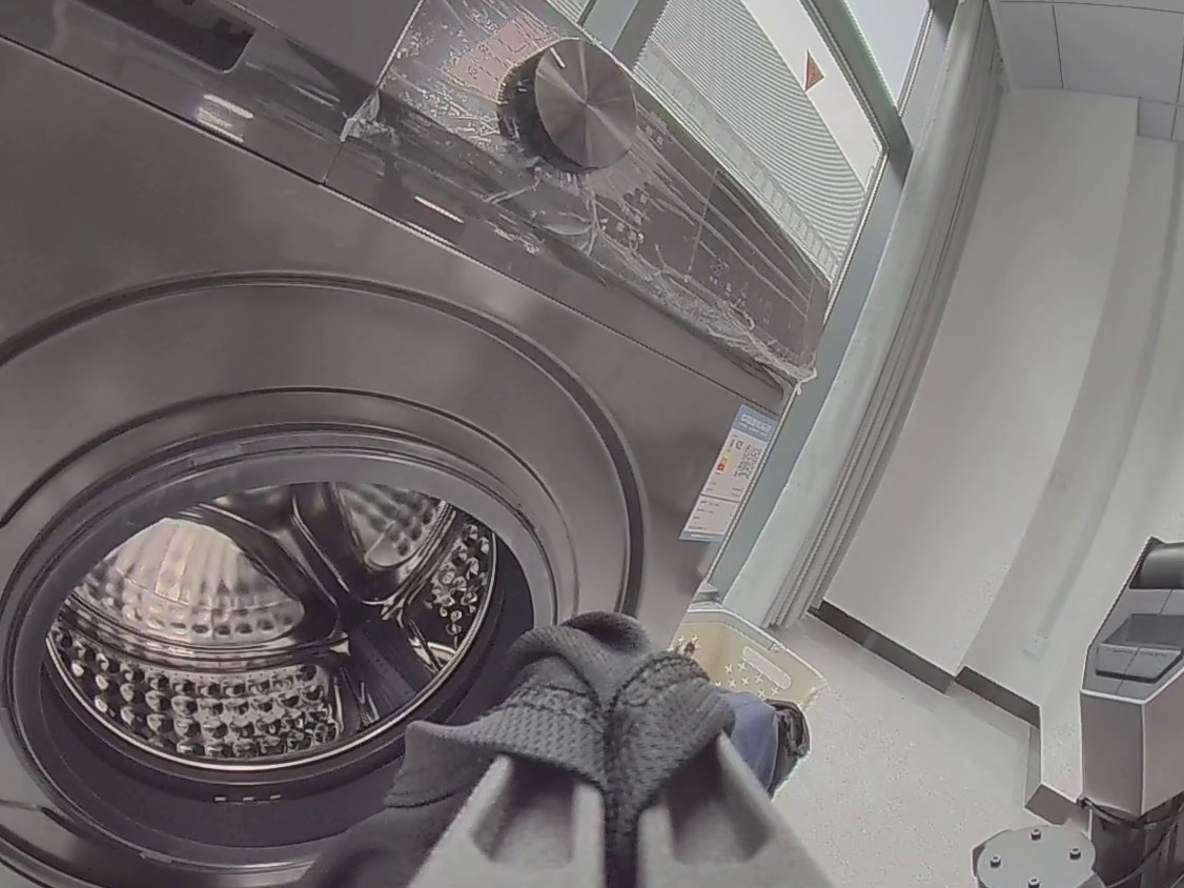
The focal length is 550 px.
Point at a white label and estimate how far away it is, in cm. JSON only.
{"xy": [743, 450], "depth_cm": 41.0}
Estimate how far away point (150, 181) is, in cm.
14.3
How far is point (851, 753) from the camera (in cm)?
121.8
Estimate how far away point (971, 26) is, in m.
1.85
